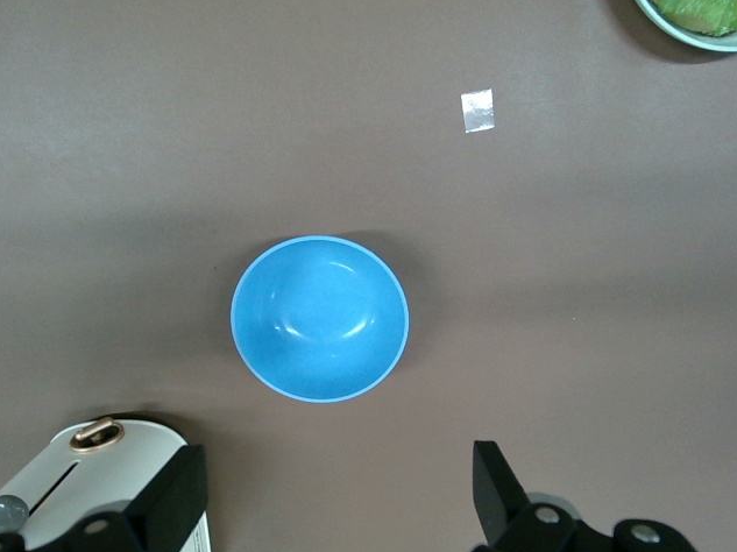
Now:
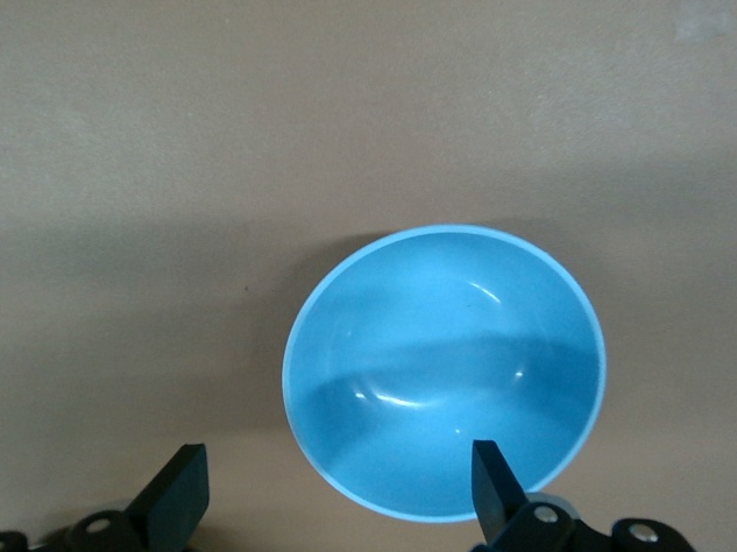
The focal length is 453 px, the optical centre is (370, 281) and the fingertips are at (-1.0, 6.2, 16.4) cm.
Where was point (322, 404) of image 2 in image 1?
[256, 336]
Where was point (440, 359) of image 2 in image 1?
[326, 310]
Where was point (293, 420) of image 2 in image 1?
[239, 345]
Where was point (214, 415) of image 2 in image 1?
[192, 345]
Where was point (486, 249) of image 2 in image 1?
[347, 251]
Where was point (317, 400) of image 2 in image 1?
[253, 333]
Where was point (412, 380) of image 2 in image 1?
[310, 322]
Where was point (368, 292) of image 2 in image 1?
[282, 270]
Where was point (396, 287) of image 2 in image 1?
[300, 267]
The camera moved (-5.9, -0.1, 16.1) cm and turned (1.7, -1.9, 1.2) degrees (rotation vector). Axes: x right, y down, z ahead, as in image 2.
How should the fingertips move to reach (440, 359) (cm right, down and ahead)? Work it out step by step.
Same point in image 1: (326, 310)
Lens distortion: small
Corrected for the turn = (326, 310) rotated by (-1.7, 1.9, -1.2) degrees = (342, 324)
Shift in x = 342 - 440 = -98 px
Pixels from centre = 342 - 370 = -28 px
Depth = (focal length * move right - pixels from centre * move ahead) / shift = (453 * (-5.9) - (-28) * 16.1) / (-98) = (-2672.7 - (-450.8)) / (-98) = -2221.9 / (-98) = 22.7 cm
Right of the camera = (x - centre x) * depth / focal length = (440 - 370) * 22.7 / 453 = 3.5 cm
Down from the camera = (y - centre y) * depth / focal length = (359 - 281) * 22.7 / 453 = 3.9 cm
From the fingertips = (right, down, depth) - fingertips = (3.5, 3.9, 22.7) - (-1.0, 6.2, 16.4) = (4.5, -2.3, 6.3) cm
Between the fingers? no
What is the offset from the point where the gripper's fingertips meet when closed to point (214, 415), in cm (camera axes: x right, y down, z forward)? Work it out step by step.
Same point in image 1: (192, 345)
Lens distortion: small
Corrected for the turn = (192, 345) rotated by (-1.7, 1.9, -1.2) degrees = (210, 361)
Shift in y = 361 - 415 = -54 px
Pixels from centre = 361 - 281 = 80 px
Depth = (focal length * move down - pixels from centre * move ahead) / shift = (453 * (-0.1) - 80 * 16.1) / (-54) = (-45.3 - 1288) / (-54) = -1333.3 / (-54) = 24.7 cm
Right of the camera = (x - centre x) * depth / focal length = (214 - 370) * 24.7 / 453 = -8.5 cm
Down from the camera = (y - centre y) * depth / focal length = (415 - 281) * 24.7 / 453 = 7.3 cm
From the fingertips = (right, down, depth) - fingertips = (-8.5, 7.3, 24.7) - (-1.0, 6.2, 16.4) = (-7.5, 1.1, 8.3) cm
Between the fingers? no
